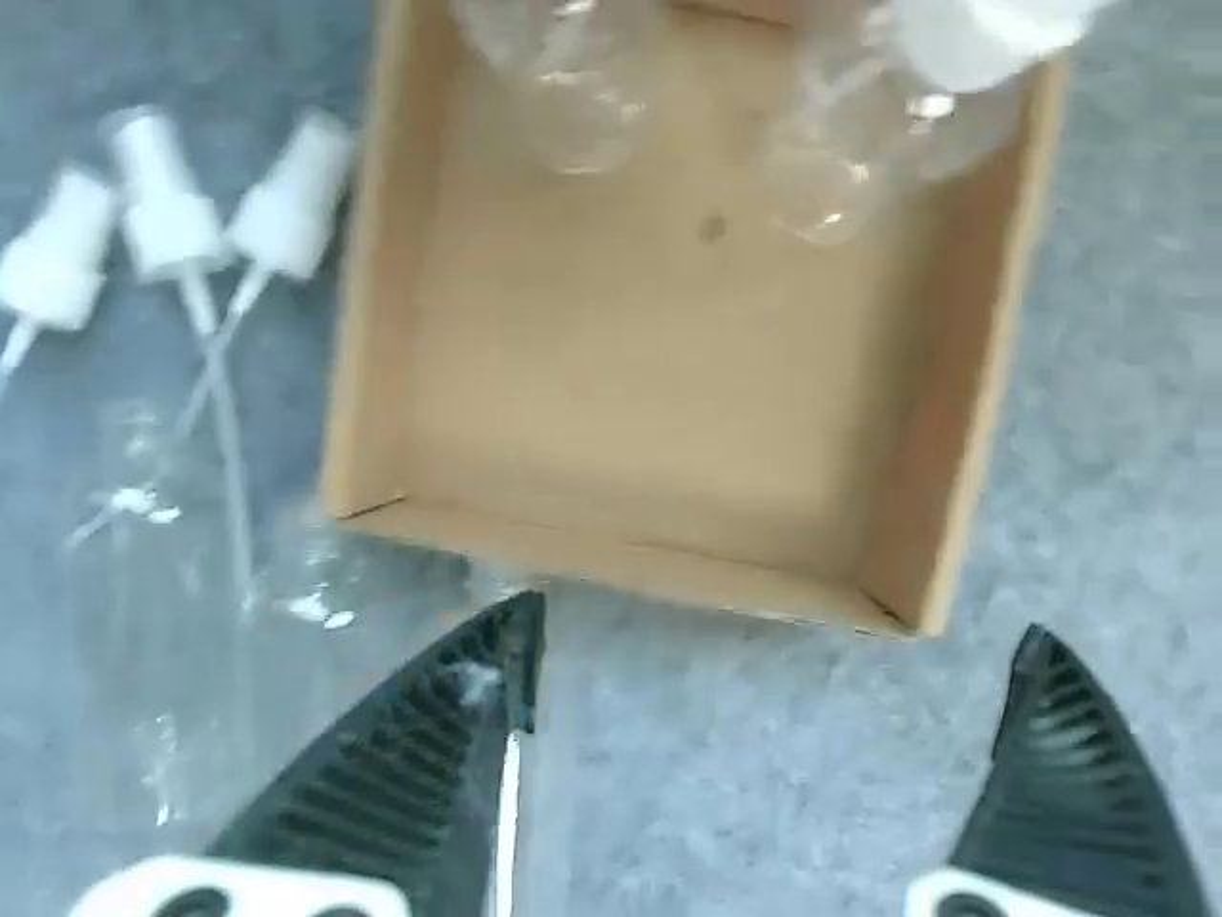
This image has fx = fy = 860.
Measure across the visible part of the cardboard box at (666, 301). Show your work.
Physical size: about 15.5 cm
Endpoints: (350, 249), (1007, 357)
Size in the image = sqrt((1007 - 350)^2 + (357 - 249)^2) = 666 px
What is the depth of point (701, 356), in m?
0.24
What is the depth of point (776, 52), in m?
0.23
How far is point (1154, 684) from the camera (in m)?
0.25
